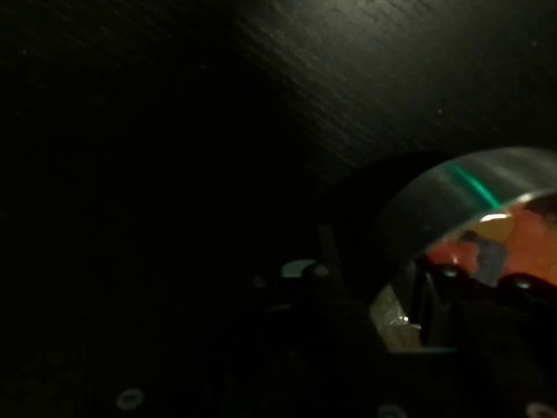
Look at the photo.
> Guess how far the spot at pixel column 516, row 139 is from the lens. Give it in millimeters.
About 211mm
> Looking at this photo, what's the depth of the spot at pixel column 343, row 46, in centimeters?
About 18.7cm
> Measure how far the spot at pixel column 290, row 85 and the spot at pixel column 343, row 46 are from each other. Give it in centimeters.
About 2.8cm
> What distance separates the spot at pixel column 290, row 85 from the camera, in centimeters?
About 19.2cm
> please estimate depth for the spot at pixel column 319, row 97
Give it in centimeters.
About 19.5cm
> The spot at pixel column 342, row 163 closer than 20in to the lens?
Yes
